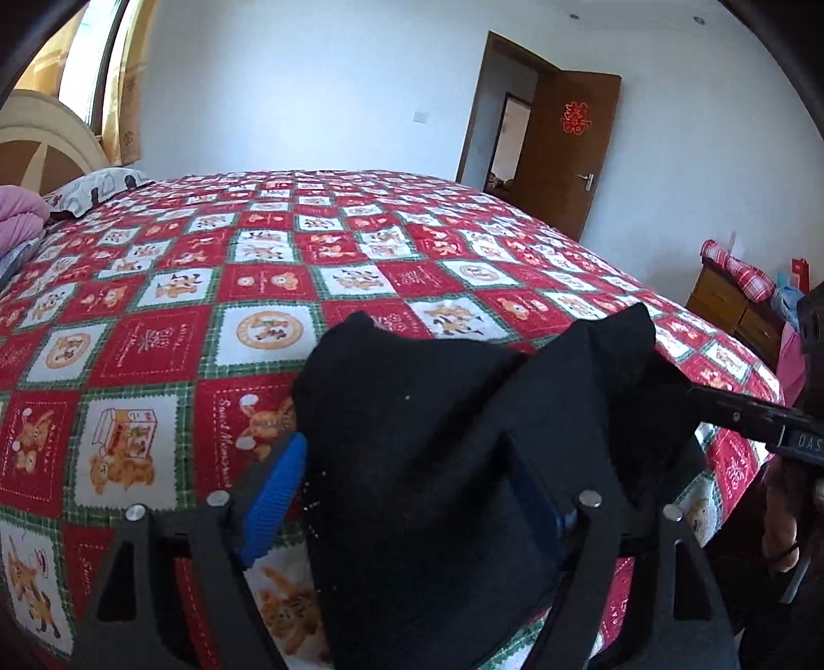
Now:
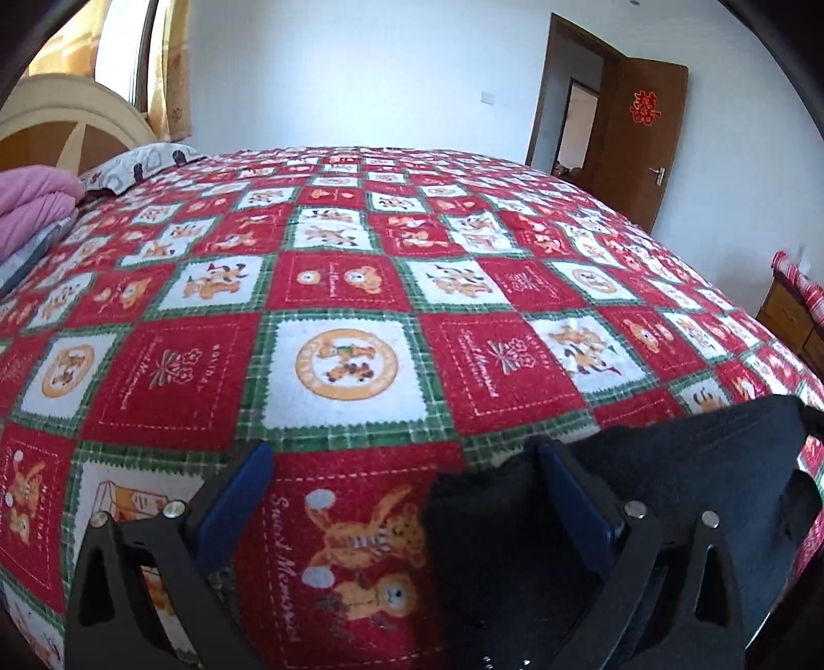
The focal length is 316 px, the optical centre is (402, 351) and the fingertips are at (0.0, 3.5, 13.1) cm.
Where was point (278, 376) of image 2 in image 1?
[225, 338]
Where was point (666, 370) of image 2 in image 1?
[532, 331]
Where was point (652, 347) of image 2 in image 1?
[521, 315]
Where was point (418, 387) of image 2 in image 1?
[315, 342]
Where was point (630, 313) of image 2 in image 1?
[507, 293]
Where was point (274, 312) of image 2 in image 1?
[222, 303]
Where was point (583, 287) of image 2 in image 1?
[466, 278]
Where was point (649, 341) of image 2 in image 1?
[520, 312]
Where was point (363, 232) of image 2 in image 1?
[289, 248]
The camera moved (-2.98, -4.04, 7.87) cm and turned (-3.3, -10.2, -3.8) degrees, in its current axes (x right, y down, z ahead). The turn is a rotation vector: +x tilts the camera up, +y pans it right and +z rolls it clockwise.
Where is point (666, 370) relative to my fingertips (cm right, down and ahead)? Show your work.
In image 1: (532, 331)
Lens distortion: too large to triangulate
Depth by eye ≈ 18.3 cm
Right of the camera ≈ 20.8 cm
Down from the camera ≈ 1.4 cm
From the fingertips = (right, down, depth) - fingertips = (20.8, 1.4, 18.3) - (0.0, 3.5, 13.1) = (20.8, -2.1, 5.2) cm
Between the fingers? no
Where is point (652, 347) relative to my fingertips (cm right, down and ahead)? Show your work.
In image 1: (521, 315)
Lens distortion: too large to triangulate
Depth by eye ≈ 20.4 cm
Right of the camera ≈ 21.1 cm
Down from the camera ≈ -0.4 cm
From the fingertips = (right, down, depth) - fingertips = (21.1, -0.4, 20.4) - (0.0, 3.5, 13.1) = (21.1, -3.9, 7.3) cm
Between the fingers? no
